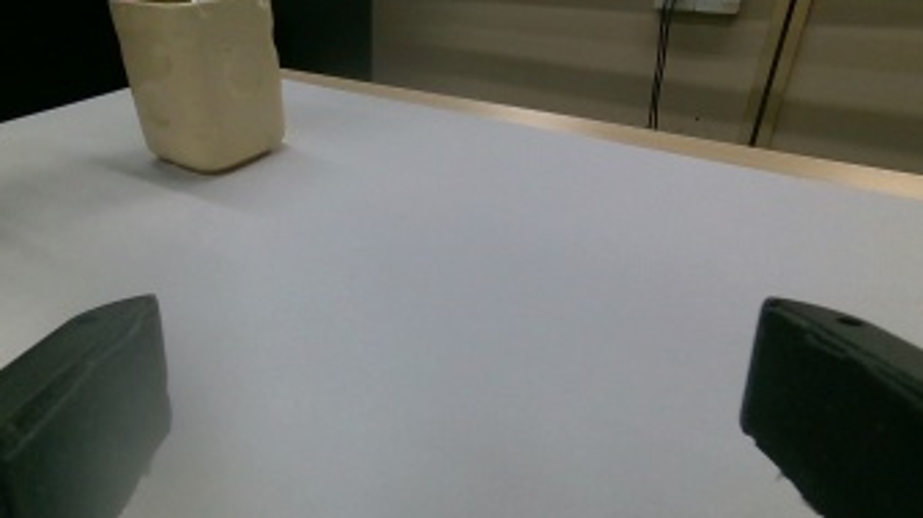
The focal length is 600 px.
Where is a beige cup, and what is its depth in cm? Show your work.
Position in the image: (201, 56)
Edges: (190, 3), (214, 172)
Size in the image = sqrt((214 - 190)^2 + (172 - 3)^2) = 171 px
Actual size ≈ 10.3 cm
Distance = focal length * actual size / size in the image = 600 * 10.3 / 171 = 36.1 cm
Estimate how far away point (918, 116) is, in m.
1.160
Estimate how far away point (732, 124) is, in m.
1.334
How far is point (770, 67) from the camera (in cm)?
124.7
